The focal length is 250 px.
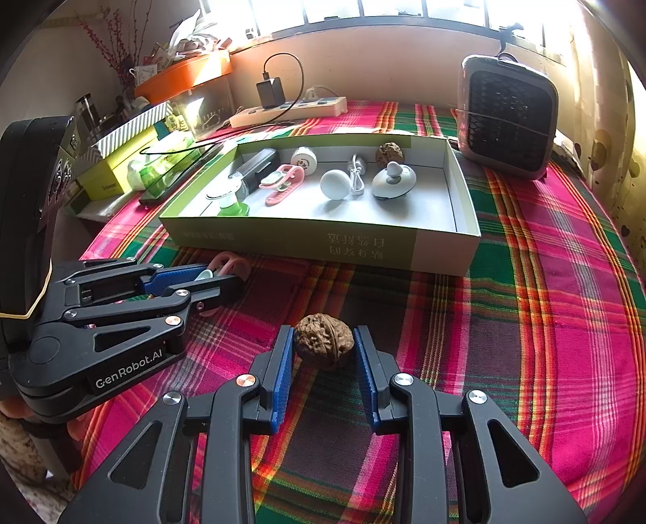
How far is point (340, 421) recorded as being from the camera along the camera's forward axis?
0.334ft

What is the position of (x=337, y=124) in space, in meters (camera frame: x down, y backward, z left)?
(-0.236, -0.352, -0.027)

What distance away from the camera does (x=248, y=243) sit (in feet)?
0.562

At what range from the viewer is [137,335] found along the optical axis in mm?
80

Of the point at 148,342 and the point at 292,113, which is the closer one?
the point at 148,342

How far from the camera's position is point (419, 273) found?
0.485 ft

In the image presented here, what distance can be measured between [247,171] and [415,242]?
176 mm

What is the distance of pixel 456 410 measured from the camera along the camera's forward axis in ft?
0.203

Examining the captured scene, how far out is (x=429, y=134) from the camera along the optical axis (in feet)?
0.971

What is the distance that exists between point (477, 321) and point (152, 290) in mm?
192

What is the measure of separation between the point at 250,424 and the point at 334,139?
0.825 feet

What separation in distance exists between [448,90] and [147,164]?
609 millimetres

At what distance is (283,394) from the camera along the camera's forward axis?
81 mm

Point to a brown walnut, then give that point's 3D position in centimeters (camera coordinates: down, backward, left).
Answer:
(323, 342), at (3.1, -10.4, -0.1)

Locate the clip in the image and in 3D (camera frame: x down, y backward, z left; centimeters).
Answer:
(232,262), at (-0.5, -15.3, 5.7)

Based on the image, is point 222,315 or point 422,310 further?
point 222,315

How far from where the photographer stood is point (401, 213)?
0.184m

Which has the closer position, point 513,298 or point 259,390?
point 259,390

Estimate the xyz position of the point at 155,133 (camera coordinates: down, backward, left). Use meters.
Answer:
(-0.310, -0.406, 0.375)
